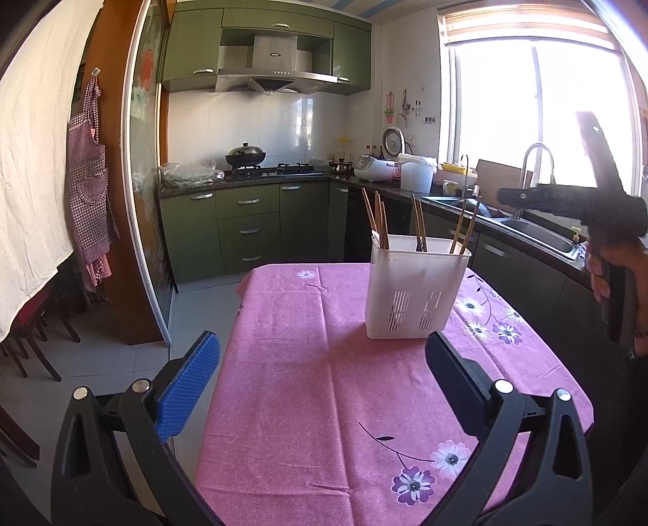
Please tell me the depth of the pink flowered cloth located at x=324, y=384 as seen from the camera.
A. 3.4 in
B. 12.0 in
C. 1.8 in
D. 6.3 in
B
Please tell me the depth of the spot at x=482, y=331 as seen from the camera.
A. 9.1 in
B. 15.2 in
B
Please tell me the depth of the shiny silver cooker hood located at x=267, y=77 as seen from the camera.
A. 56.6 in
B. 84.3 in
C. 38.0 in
A
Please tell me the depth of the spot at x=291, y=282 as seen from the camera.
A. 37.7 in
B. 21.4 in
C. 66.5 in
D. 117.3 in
B
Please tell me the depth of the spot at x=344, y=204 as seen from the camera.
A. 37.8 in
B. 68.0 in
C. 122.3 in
B
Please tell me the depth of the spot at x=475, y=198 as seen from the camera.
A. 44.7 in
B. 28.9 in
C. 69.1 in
A
